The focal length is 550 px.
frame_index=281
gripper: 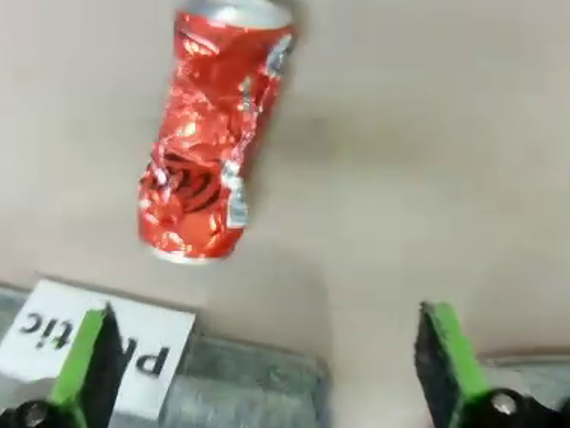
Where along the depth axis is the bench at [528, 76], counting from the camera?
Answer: It's about 24.5 cm away.
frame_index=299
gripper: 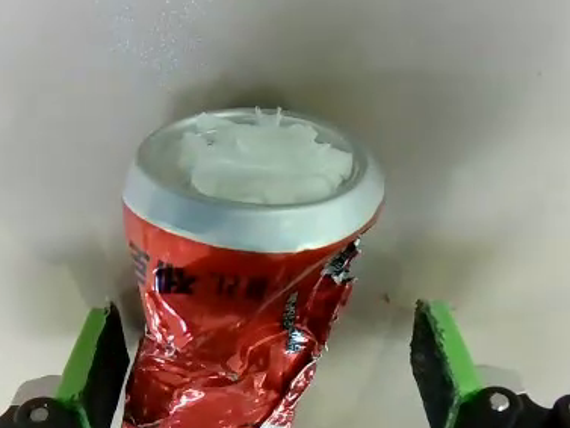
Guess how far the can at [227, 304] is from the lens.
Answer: 10.6 cm, roughly.
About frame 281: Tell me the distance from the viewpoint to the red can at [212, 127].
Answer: It's roughly 24.4 cm from the lens.
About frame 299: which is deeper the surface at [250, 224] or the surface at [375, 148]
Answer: The surface at [375, 148], by depth.
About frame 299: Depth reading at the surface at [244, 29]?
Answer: Looks like 11.9 cm.
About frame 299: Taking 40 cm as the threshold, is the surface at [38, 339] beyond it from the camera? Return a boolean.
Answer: false
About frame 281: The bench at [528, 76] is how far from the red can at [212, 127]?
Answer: About 15.6 cm apart.
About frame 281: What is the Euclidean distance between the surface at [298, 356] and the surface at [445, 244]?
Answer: About 11.6 cm, straight-line.
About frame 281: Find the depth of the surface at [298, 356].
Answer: I'd estimate 33.4 cm.
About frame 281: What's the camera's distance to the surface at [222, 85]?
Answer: Somewhere near 23.2 cm.
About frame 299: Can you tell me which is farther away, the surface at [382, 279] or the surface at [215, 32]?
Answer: It would be the surface at [382, 279].
